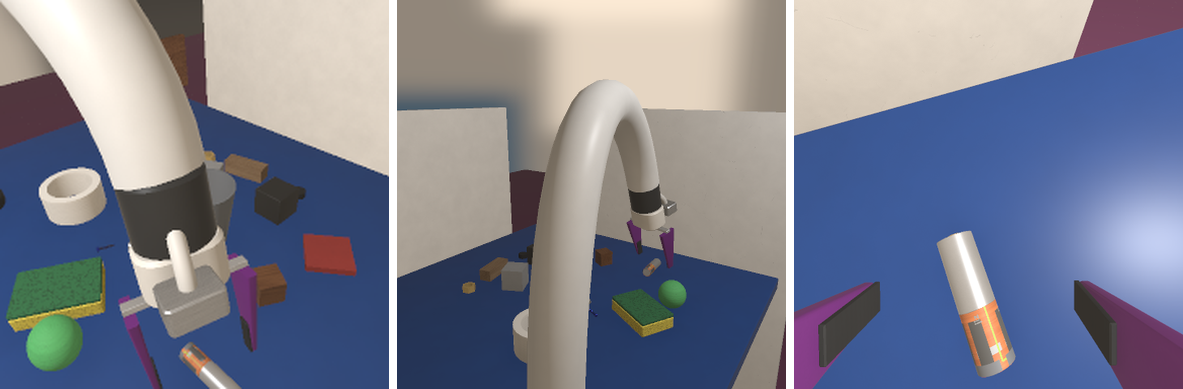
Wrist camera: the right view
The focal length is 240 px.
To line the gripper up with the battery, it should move 1 mm to the left and 8 mm down.
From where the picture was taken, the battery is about 122 mm away.
